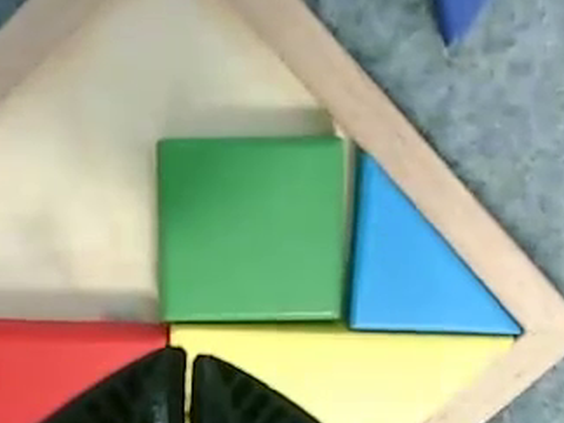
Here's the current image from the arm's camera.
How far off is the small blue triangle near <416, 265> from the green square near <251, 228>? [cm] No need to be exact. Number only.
3
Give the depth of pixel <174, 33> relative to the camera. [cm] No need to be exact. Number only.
15
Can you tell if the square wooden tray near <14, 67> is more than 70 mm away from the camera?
yes
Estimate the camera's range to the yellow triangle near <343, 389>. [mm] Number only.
157
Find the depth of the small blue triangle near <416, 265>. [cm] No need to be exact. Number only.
15
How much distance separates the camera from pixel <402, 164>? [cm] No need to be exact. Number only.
15
